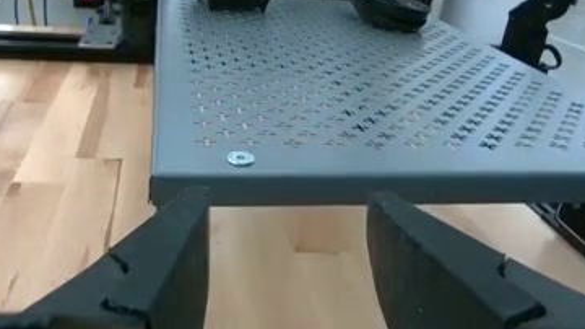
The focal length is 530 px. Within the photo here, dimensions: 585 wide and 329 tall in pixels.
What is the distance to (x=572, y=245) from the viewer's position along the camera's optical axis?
47.2 cm

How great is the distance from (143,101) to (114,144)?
11.3 centimetres

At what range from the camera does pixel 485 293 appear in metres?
0.069

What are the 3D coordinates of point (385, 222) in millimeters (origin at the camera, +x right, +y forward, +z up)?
(16, 96, -10)

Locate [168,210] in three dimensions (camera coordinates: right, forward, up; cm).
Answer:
(-2.2, 9.1, -0.8)

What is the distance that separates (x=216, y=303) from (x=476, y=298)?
12.95 inches

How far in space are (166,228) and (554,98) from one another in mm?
268

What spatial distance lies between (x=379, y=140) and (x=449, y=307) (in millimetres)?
147

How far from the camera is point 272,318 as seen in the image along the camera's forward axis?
372mm

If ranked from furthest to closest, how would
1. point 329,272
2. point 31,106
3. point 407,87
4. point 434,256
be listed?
1. point 31,106
2. point 329,272
3. point 407,87
4. point 434,256

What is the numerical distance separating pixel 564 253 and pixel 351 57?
10.39 inches

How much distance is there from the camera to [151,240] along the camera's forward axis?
0.262ft

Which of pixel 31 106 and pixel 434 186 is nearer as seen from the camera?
pixel 434 186

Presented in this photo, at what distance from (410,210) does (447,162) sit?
11.6cm

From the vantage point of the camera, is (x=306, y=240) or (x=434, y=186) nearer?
(x=434, y=186)

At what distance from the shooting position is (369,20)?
42.1 centimetres

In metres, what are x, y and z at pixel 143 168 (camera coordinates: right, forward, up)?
(-0.146, 0.505, -0.004)

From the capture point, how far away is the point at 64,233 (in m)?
0.413

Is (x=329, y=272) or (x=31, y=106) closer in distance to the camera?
(x=329, y=272)

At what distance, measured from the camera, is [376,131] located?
22.9 cm

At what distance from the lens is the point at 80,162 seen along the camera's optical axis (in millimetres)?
503

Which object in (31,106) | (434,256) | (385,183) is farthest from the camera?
(31,106)

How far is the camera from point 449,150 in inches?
8.57
